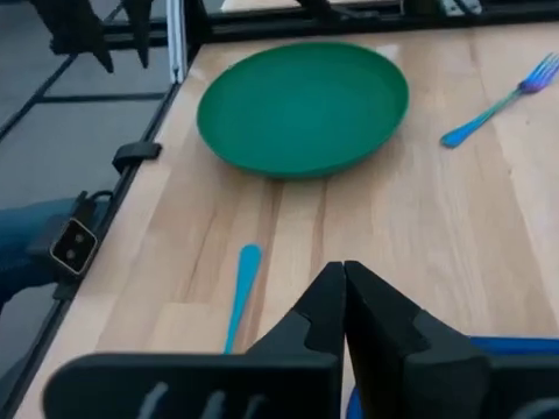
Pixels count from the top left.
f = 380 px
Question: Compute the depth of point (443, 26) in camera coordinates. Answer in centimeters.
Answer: 54.2 cm

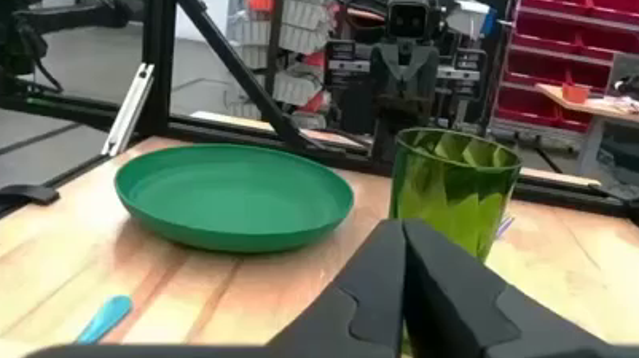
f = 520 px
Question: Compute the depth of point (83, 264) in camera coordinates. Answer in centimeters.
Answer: 44.2 cm

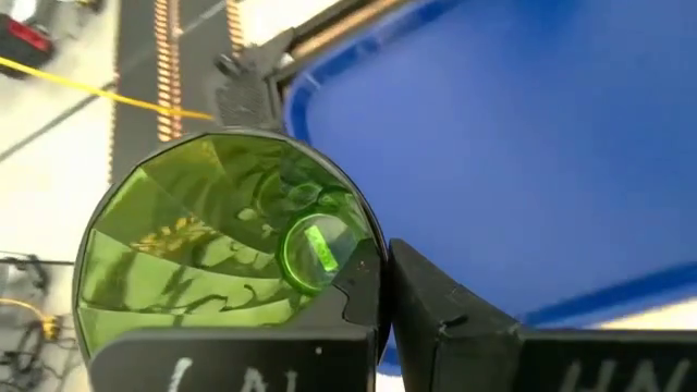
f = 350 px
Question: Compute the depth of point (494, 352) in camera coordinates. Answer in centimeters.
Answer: 4.1 cm

